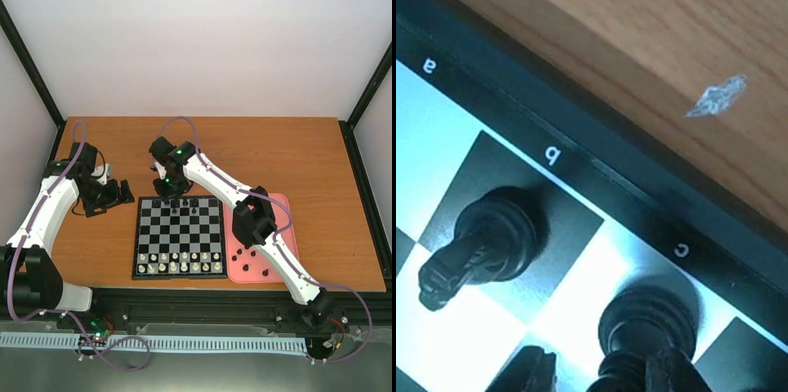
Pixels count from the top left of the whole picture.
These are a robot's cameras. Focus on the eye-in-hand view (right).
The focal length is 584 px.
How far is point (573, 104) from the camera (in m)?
0.11
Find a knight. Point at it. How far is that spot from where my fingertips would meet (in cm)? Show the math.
Where the fingertips would meet: at (604, 379), depth ≈ 9.5 cm
Knight: at (472, 248), depth ≈ 10.0 cm
Ahead = object depth - fingertip depth = 10.0 - 9.5 = 0.5 cm
Right of the fingertips ≈ -2.3 cm
Down from the fingertips ≈ -2.1 cm
Straight-line distance = sqrt(ahead^2 + right^2 + down^2) = sqrt(0.5^2 + (-2.3)^2 + (-2.1)^2) = 3.2 cm
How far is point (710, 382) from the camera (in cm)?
11.8
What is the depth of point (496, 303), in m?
0.13
